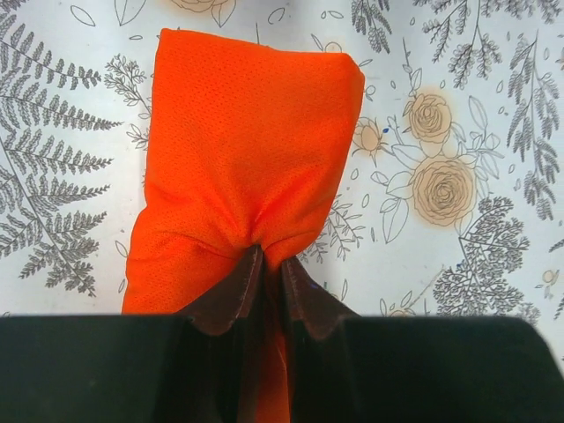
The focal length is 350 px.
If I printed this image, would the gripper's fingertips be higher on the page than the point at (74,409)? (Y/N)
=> Y
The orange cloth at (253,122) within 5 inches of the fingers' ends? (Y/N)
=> Y
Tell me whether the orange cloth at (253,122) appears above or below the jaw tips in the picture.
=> above
